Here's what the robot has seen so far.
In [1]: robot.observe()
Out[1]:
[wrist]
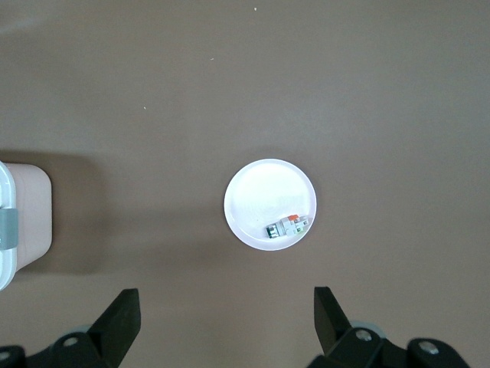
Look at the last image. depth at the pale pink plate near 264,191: 60.2 cm
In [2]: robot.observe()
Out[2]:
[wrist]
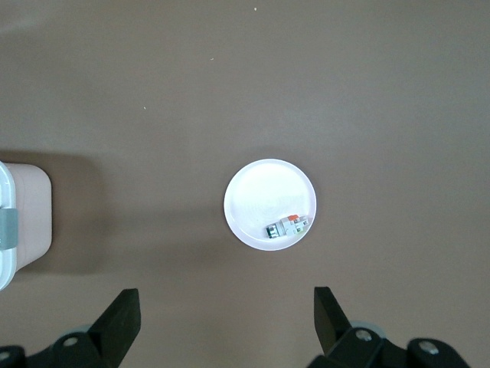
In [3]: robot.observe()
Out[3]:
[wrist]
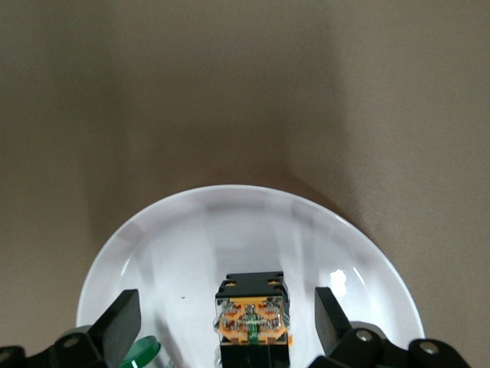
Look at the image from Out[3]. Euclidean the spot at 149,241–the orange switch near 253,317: 7.1 cm
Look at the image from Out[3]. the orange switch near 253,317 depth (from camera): 13.4 cm
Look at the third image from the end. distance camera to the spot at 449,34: 57.6 cm
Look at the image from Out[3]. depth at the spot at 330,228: 14.8 cm
